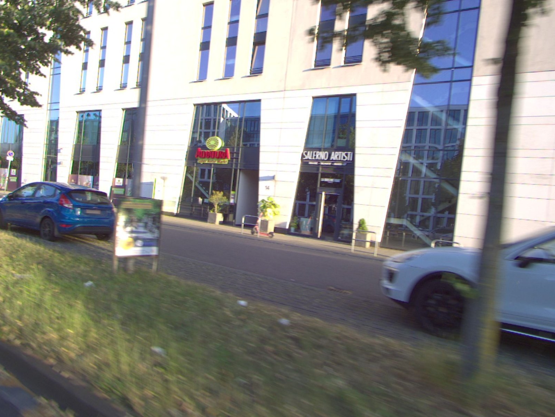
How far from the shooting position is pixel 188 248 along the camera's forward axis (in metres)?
10.3

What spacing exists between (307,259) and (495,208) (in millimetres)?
8199

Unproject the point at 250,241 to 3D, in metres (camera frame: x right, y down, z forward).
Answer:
(-1.09, 1.26, 13.54)

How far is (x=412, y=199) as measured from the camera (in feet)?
59.6

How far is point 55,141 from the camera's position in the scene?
29.4m

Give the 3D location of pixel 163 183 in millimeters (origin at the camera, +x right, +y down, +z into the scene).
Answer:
(-7325, -1532, 22002)

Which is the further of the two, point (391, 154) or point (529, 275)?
point (391, 154)

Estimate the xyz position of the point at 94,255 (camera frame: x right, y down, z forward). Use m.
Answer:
(-3.70, 0.92, 6.85)

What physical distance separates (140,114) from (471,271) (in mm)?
5139

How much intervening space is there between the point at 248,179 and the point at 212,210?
2.88 meters

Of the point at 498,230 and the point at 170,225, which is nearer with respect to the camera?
the point at 498,230

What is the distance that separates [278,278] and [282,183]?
35.7 feet

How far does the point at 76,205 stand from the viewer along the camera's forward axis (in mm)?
8322

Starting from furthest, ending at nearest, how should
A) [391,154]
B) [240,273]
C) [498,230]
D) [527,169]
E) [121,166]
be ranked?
[121,166]
[391,154]
[527,169]
[240,273]
[498,230]

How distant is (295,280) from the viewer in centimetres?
746

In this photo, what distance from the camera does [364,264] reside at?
10.6m

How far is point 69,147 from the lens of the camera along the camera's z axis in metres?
27.0

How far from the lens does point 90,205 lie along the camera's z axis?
8583mm

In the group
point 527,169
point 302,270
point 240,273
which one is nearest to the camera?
point 240,273

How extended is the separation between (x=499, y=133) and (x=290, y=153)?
1542 cm

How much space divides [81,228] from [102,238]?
1.24 meters

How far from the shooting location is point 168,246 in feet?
33.5

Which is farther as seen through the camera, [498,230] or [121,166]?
[121,166]
